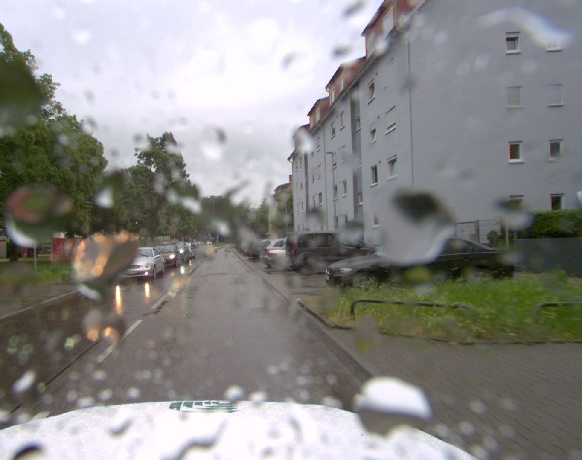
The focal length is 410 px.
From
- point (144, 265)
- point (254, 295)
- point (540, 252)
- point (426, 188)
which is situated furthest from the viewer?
point (426, 188)

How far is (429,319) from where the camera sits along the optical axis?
6648 millimetres

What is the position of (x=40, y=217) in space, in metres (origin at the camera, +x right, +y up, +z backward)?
(-10.21, 0.52, -15.13)

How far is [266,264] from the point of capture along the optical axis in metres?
23.0

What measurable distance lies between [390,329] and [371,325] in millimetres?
320

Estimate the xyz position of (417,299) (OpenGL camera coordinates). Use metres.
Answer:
(1.89, -1.09, -7.13)

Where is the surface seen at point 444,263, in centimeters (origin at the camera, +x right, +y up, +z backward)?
(355, -82, -1119)

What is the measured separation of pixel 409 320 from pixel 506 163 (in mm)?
19869

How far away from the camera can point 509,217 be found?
58.1ft

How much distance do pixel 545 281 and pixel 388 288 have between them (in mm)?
2520

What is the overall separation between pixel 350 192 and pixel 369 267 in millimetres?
23418

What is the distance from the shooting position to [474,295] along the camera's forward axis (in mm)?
7542

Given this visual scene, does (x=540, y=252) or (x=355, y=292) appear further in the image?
(x=540, y=252)

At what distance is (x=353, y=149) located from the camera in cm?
3333

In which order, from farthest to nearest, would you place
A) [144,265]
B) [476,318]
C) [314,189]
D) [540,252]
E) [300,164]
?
1. [300,164]
2. [314,189]
3. [540,252]
4. [144,265]
5. [476,318]

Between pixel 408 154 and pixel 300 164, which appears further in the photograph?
pixel 300 164

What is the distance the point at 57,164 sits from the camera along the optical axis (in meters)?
17.9

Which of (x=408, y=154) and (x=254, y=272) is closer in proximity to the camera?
(x=254, y=272)

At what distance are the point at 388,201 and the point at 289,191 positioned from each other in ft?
131

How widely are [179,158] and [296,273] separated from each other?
24.2 meters

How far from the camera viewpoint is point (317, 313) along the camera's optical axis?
8131 mm

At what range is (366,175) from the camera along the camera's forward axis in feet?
100

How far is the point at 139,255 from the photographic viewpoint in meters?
16.2
